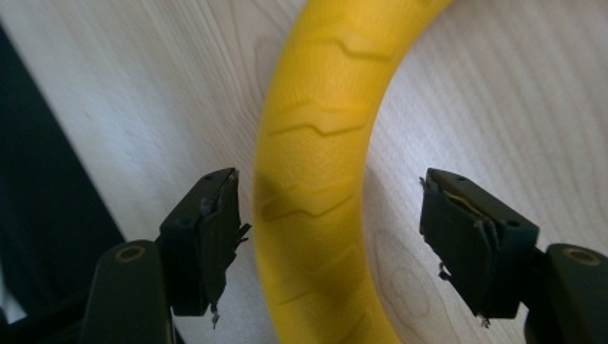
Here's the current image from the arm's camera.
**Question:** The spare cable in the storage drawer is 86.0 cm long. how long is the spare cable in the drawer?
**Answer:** The spare cable is 86.0 cm long.

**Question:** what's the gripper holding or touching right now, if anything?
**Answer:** Nothing

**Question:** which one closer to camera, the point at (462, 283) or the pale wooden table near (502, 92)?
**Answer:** The point at (462, 283)

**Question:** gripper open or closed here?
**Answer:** The gripper is open.

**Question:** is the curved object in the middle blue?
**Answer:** No, it's yellow.

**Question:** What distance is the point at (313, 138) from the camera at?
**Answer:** Roughly 9.7 cm

